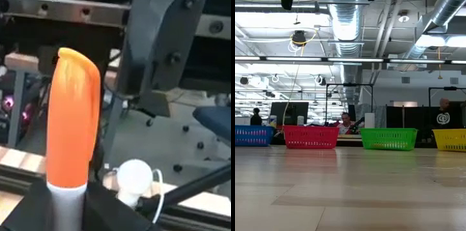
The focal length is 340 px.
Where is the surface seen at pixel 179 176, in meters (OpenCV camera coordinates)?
(0.480, 0.479, 2.754)

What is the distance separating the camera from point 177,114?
13.765ft

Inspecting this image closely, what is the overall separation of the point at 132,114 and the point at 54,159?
3.778 metres

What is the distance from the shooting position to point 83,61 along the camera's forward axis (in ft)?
0.296

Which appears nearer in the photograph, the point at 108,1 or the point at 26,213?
the point at 26,213

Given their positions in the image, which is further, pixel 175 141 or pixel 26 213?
pixel 175 141

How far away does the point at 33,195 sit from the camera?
0.091 meters

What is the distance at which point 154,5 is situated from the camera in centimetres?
12.8

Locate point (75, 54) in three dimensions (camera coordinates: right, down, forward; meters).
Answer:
(-0.011, -0.016, 0.090)

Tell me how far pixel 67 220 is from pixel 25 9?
108 mm

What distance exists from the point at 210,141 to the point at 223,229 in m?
2.997

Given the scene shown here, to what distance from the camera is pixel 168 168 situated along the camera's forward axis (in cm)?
284.6

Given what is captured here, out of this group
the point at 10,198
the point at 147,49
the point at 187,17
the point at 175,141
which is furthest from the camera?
the point at 175,141

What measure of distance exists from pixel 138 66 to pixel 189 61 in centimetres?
9.4

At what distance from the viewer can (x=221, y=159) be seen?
323.1 cm

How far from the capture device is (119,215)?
82 millimetres

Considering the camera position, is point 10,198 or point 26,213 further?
point 10,198

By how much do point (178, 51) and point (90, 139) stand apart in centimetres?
8.2

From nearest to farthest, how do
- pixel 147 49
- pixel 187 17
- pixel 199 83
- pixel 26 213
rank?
1. pixel 26 213
2. pixel 147 49
3. pixel 187 17
4. pixel 199 83

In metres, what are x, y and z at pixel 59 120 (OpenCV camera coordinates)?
(-0.015, 0.001, 0.090)

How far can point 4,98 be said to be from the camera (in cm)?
248.8

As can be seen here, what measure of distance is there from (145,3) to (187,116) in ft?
13.690

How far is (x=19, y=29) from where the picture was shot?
0.559ft
